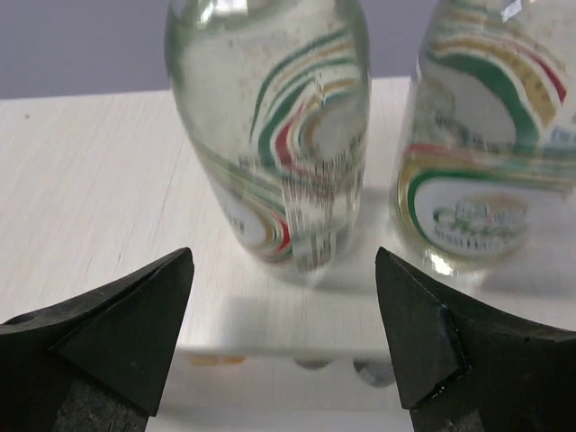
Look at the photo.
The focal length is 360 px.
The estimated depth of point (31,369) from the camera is 6.1 centimetres.
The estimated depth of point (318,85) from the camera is 9.4 centimetres.
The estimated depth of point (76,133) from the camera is 25.9 centimetres.
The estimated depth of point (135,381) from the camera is 9.8 centimetres.
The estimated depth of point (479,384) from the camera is 6.3 centimetres.
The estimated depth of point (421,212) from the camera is 14.2 centimetres.
